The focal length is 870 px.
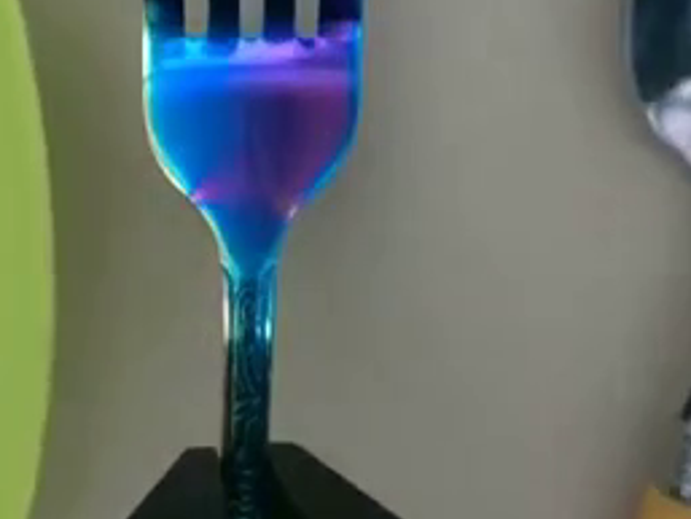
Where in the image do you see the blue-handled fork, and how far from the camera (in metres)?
(254, 100), 0.099 metres

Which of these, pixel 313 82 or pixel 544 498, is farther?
pixel 544 498

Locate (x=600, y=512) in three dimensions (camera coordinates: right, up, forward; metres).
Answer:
(0.033, -0.034, 0.126)

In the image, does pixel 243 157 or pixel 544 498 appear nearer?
pixel 243 157

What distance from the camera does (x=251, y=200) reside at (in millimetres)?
101

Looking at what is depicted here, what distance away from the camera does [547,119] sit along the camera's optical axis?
0.12 meters

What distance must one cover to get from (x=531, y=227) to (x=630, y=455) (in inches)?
1.32

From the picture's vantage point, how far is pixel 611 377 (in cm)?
12.2

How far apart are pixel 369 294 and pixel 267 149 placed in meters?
0.03

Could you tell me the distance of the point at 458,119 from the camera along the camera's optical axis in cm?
11.6

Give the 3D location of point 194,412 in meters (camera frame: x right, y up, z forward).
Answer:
(-0.021, -0.022, 0.122)

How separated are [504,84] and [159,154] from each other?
43 mm

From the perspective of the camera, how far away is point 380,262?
0.390ft

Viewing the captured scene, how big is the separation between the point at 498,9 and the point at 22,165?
6.2 centimetres

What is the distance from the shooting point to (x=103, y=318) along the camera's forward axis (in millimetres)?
120

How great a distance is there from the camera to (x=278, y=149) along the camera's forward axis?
3.96 inches

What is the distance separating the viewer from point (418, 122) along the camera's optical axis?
11.6cm
